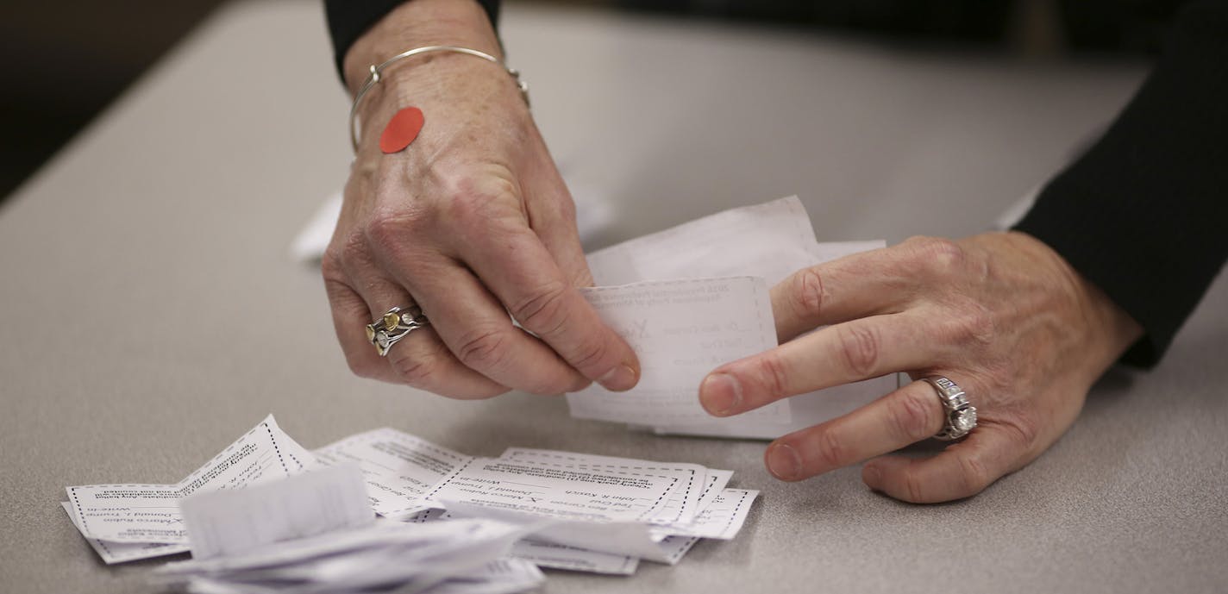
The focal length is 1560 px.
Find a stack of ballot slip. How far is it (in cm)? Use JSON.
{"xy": [417, 519], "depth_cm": 52.1}
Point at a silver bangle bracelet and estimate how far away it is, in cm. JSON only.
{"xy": [410, 54], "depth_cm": 61.2}
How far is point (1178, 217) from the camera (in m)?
0.59
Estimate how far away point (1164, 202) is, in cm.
59.4
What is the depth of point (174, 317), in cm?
67.5
